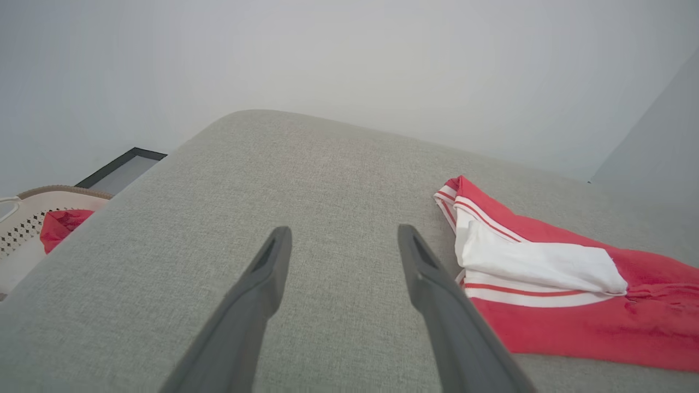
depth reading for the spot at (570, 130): 64 cm
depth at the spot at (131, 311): 19 cm
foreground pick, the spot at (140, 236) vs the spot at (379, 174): the spot at (140, 236)
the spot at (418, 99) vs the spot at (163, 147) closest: the spot at (418, 99)
